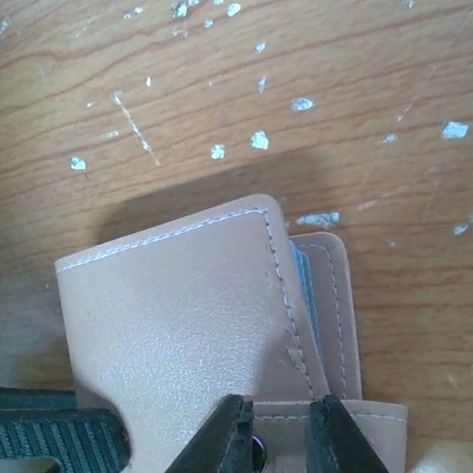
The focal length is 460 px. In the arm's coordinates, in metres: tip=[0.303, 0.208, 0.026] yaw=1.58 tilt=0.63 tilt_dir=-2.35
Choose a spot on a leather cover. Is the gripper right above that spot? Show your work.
Leather cover: pixel (186, 311)
Where the gripper would land: (285, 414)
Error right in the image ~ -0.025 m
Error up in the image ~ 0.019 m
Image right, in the arm's axes = (cos(yaw), sin(yaw)) = (cos(1.58), sin(1.58)) = (-0.009, 1.000)
Image up, in the arm's axes = (-sin(yaw), cos(yaw)) = (-1.000, -0.009)
Move = error right * image right + error up * image up = -0.025 * (-0.009, 1.000) + 0.019 * (-1.000, -0.009) = (-0.019, -0.025) m
Goal = tip + move = (0.303, 0.208) + (-0.019, -0.025) = (0.284, 0.183) m
Distance to move = sqrt((-0.019)**2 + (-0.025)**2) = 0.031 m
Lined up (within 0.02 m)? 0.031 >= 0.02, so no
